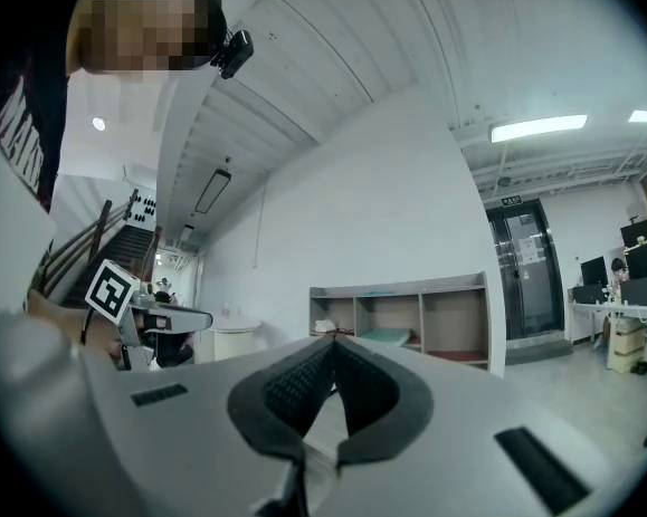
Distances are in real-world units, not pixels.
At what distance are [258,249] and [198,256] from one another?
3952mm

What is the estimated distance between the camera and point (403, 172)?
855 mm

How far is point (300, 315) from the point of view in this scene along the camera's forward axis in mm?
1204

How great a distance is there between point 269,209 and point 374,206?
1280 millimetres

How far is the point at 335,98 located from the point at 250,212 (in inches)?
66.35

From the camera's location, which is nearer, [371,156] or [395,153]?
[395,153]

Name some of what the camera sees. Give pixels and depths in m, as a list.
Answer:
- book (387,335): 0.671 m

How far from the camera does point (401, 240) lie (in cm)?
81.3

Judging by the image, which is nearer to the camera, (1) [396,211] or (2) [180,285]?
(1) [396,211]

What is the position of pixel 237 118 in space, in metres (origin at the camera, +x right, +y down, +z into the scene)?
(-0.868, -1.357, 1.279)

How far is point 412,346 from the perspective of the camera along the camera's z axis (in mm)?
581

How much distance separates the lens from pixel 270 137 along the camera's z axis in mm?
1552

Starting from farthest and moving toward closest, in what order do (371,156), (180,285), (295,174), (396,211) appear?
(180,285), (295,174), (371,156), (396,211)

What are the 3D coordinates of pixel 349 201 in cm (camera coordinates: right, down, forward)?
(17.0, -38.4, 108.7)

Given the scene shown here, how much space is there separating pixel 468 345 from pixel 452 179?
79.5 cm

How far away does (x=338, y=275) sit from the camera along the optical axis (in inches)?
41.06

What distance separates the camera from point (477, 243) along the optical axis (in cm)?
57.0

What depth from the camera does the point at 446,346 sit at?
1.912ft
